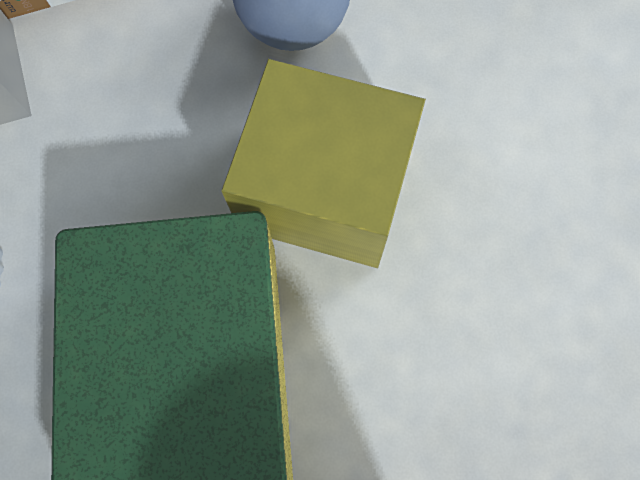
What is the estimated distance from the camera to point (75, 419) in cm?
17.9

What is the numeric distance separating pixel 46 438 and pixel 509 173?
0.182 metres

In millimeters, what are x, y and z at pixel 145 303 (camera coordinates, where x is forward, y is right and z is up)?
(187, -50, -18)

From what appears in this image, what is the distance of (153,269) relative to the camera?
19.0cm

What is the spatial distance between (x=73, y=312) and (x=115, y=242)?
2.3cm

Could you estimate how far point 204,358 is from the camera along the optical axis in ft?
0.600

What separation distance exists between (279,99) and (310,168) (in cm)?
2.5

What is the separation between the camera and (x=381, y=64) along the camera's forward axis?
0.249 meters

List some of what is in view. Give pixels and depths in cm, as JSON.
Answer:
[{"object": "block", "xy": [324, 160], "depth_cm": 19.5}]

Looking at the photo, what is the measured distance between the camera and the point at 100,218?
9.18 inches

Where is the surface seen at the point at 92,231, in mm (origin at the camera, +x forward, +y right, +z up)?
(194, -67, 3)

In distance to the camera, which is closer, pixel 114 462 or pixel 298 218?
pixel 114 462

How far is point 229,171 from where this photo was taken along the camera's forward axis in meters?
0.194

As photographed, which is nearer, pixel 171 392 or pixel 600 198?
pixel 171 392

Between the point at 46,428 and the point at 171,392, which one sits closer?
the point at 171,392

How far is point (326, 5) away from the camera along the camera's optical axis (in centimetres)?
22.0

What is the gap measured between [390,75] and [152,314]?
0.127 metres

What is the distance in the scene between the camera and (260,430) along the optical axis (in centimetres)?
17.7
